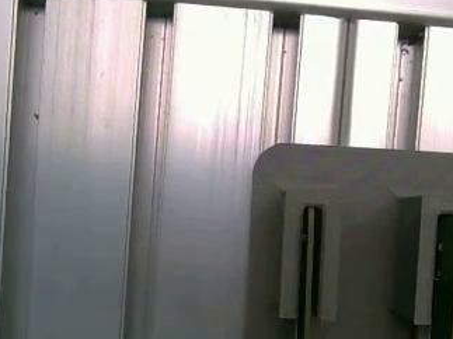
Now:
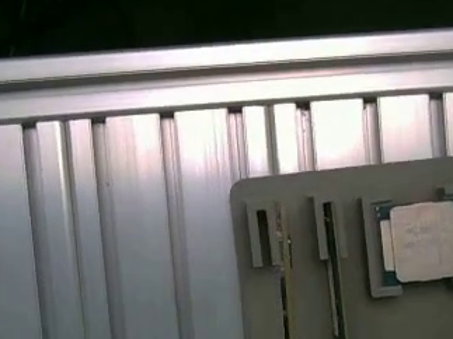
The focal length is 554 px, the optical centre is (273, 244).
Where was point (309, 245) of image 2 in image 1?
[386, 288]
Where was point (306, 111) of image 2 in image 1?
[414, 42]
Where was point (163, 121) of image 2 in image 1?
[152, 16]
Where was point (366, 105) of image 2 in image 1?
out of view
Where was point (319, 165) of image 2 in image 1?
[422, 143]
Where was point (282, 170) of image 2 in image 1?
[354, 140]
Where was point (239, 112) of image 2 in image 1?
[293, 23]
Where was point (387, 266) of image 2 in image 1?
out of view
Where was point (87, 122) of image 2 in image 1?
out of view
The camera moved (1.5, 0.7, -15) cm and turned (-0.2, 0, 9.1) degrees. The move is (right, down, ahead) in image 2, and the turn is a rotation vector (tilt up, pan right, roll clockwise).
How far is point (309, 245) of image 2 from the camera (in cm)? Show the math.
In image 1: (386, 288)
Lens distortion: small
With the camera's turn undone = (386, 288) rotated by (0.2, 0, -9.1) degrees = (391, 268)
Shift in x = 391 - 309 = 82 px
Pixels from centre = 391 - 273 = 118 px
Depth = (focal length × move right - pixels from centre × move ahead) / shift = (554 × 1.5 - 118 × (-15)) / 82 = (831 - (-1770)) / 82 = 2601 / 82 = 31.7 cm
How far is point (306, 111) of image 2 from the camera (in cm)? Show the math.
In image 1: (414, 42)
Lens distortion: small
With the camera's turn undone = (414, 42) rotated by (0.2, 0, -9.1) degrees = (380, 20)
Shift in y = 20 - 111 = -91 px
Pixels from centre = 20 - 244 = -224 px
Depth = (focal length × move down - pixels from centre × move ahead) / shift = (554 × 0.7 - (-224) × (-15)) / (-91) = (387.8 - 3360) / (-91) = -2972.2 / (-91) = 32.7 cm
